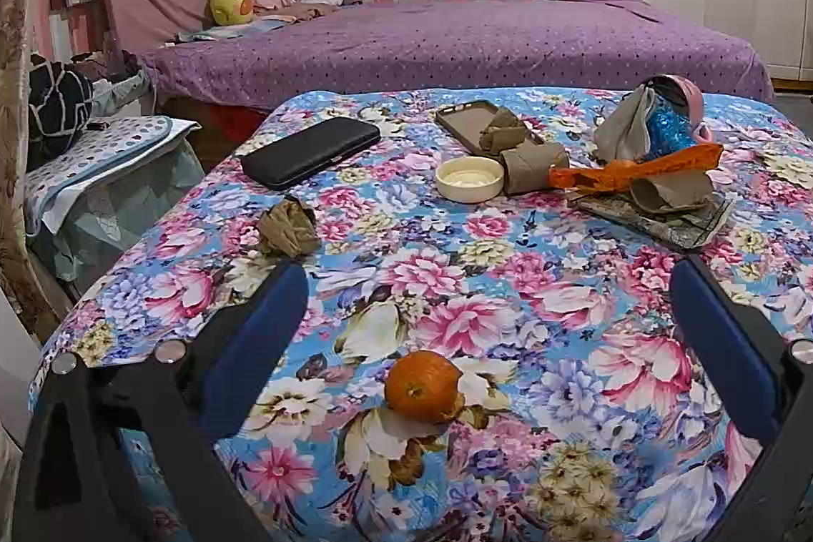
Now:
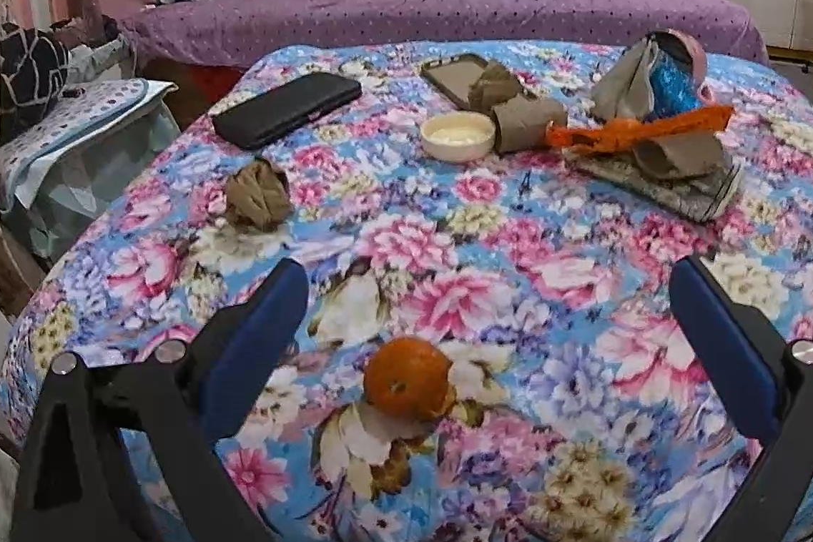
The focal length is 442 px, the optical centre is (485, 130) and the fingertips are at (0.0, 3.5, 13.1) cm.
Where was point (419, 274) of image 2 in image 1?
[434, 299]
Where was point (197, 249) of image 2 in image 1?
[232, 277]
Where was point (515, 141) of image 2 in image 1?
[522, 183]
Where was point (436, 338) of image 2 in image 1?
[448, 354]
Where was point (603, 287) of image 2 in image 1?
[597, 311]
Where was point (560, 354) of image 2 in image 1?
[557, 368]
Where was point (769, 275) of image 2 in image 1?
[752, 299]
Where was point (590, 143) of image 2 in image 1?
[591, 183]
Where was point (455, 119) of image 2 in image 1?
[467, 163]
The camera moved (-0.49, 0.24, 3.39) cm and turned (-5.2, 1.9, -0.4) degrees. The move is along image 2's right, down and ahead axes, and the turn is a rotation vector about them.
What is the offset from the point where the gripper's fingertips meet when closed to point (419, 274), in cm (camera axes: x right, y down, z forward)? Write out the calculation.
Match in image 1: (434, 299)
Lens distortion: too large to triangulate
Depth by eye ≈ 22.1 cm
Right of the camera ≈ -3.5 cm
Down from the camera ≈ 7.5 cm
Offset = (right, down, depth) - fingertips = (-3.5, 7.5, 22.1) - (0.0, 3.5, 13.1) = (-3.5, 4.0, 9.0) cm
Between the fingers? no
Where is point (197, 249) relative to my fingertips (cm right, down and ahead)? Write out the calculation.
Match in image 1: (232, 277)
Lens distortion: too large to triangulate
Depth by eye ≈ 22.6 cm
Right of the camera ≈ -18.1 cm
Down from the camera ≈ 7.5 cm
Offset = (right, down, depth) - fingertips = (-18.1, 7.5, 22.6) - (0.0, 3.5, 13.1) = (-18.1, 4.0, 9.5) cm
Between the fingers? no
